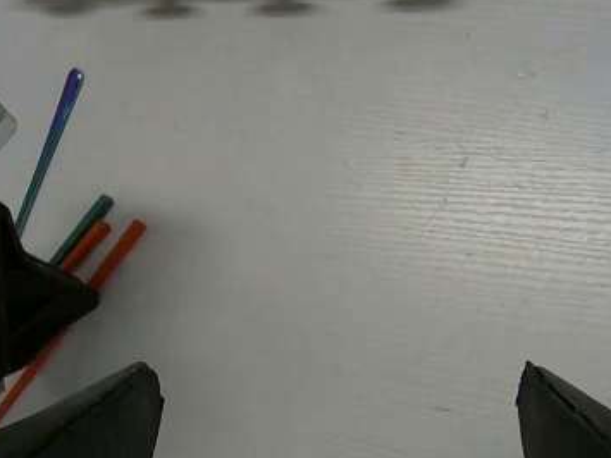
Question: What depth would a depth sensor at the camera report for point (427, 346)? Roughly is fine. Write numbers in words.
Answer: Three hundred forty-two millimetres

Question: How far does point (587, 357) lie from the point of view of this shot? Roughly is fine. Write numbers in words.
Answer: Three hundred ten millimetres

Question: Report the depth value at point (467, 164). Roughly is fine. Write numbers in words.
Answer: Three hundred fifty-one millimetres

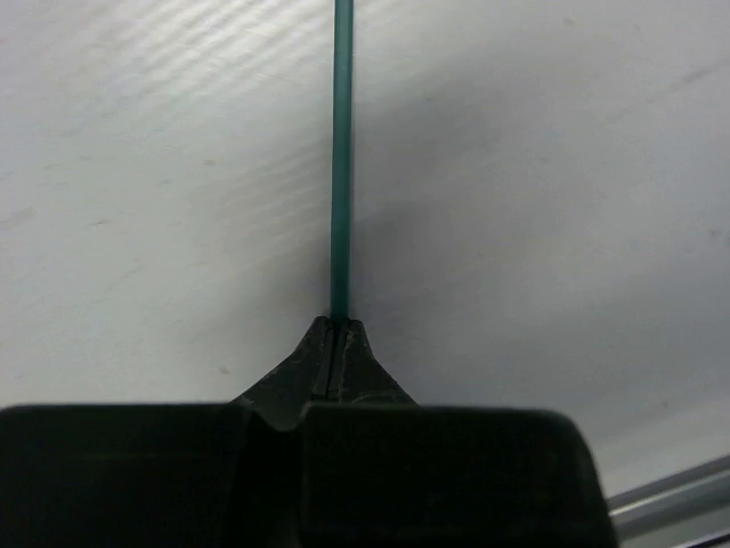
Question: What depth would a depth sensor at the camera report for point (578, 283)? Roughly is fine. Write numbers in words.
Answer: One hundred fifty millimetres

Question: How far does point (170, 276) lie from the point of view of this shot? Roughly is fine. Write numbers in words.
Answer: One hundred forty-three millimetres

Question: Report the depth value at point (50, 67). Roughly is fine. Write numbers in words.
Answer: One hundred seventeen millimetres

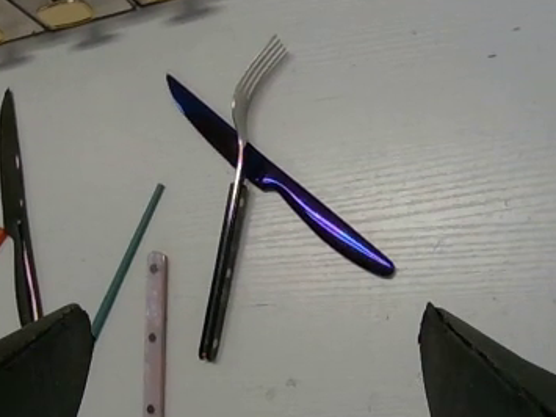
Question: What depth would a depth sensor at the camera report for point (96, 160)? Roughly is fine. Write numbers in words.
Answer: Four hundred fifty-four millimetres

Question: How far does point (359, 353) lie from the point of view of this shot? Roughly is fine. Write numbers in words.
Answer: Three hundred sixty-two millimetres

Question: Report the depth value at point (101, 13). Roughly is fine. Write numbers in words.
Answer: Four hundred seventy-one millimetres

